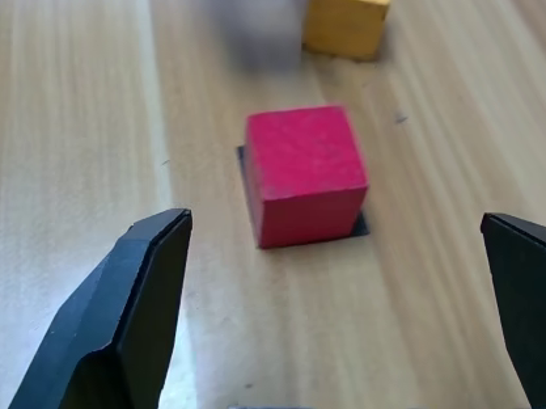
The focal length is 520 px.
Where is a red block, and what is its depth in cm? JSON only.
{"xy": [305, 171], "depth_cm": 19.0}
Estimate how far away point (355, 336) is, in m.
0.200
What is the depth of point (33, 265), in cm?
19.9
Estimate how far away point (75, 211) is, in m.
0.214
